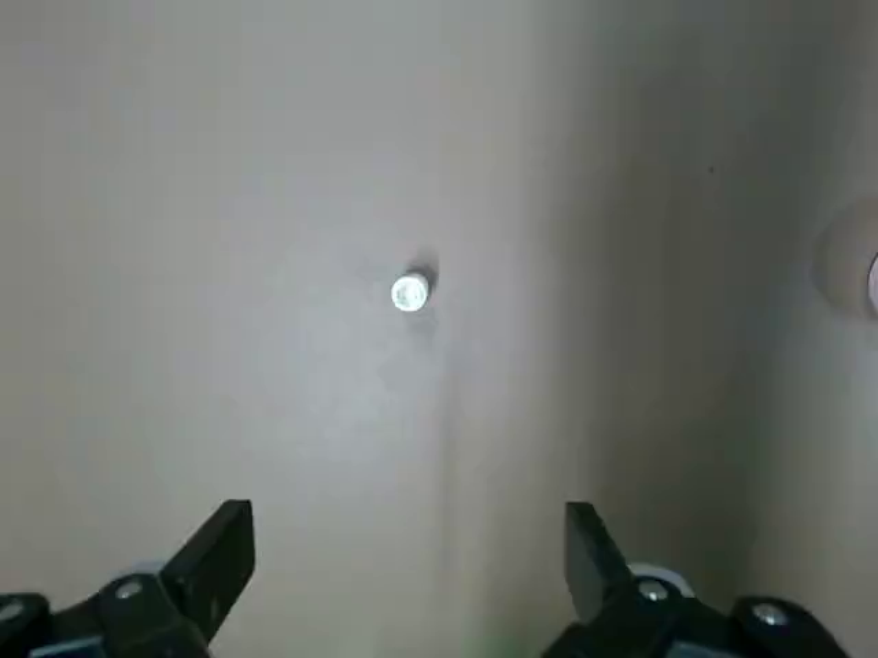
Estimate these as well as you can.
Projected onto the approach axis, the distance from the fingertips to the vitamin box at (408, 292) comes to 363 millimetres.
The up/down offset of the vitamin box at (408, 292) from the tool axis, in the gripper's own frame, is 47 millimetres up.
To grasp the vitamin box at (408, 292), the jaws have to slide left.
